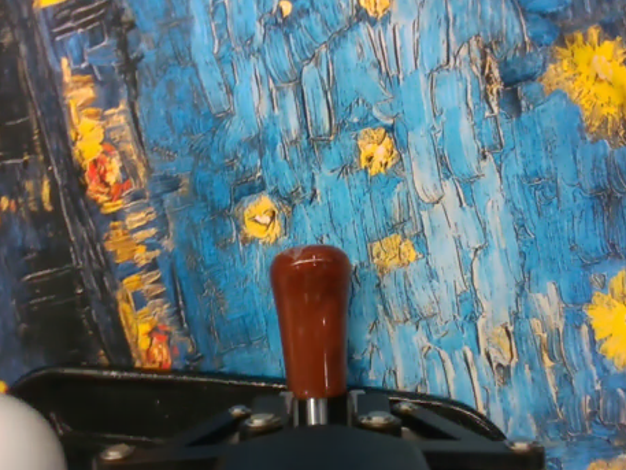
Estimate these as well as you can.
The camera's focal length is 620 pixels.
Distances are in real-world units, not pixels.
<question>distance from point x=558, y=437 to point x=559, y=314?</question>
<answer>around 6.4 cm</answer>
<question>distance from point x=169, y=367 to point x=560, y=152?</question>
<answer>around 23.9 cm</answer>
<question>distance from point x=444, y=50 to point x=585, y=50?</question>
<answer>around 6.8 cm</answer>
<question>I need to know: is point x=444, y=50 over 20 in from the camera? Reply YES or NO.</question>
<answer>NO</answer>
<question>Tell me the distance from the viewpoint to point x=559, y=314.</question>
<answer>around 31.4 cm</answer>
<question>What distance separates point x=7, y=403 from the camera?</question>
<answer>around 31.5 cm</answer>
